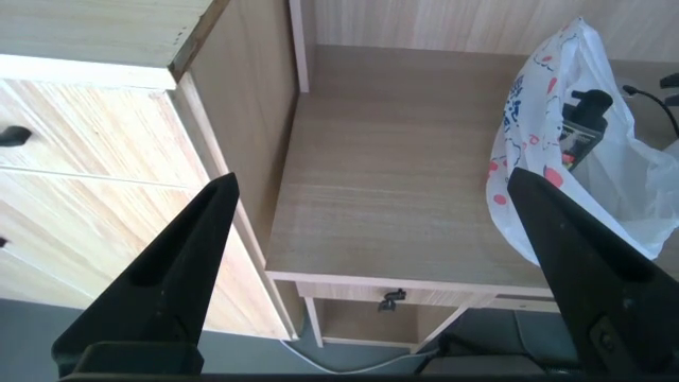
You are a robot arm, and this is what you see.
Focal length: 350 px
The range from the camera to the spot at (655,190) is 45.5cm.
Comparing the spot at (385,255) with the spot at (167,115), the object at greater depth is the spot at (385,255).
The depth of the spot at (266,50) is 44.0cm.
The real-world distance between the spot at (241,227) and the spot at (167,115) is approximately 19.8cm.
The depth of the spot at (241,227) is 44.6cm.
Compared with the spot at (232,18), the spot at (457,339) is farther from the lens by 71.2cm.
